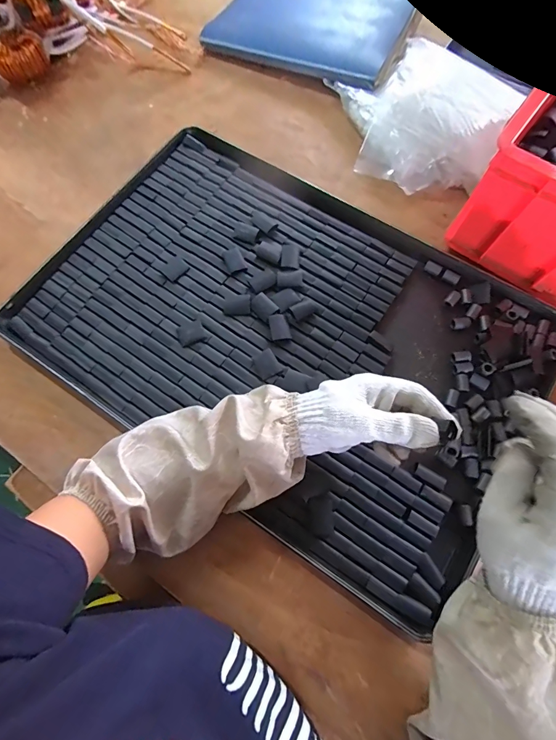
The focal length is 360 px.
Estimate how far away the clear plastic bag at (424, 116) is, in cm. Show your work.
Opposite edges: (324, 79), (486, 169)
True size ≈ 26.9 cm
Apparent size = sqrt((486 - 324)^2 + (169 - 79)^2) = 185 px
Distance from the camera = focal length * true size / apparent size = 360 * 26.9 / 185 = 52.3 cm
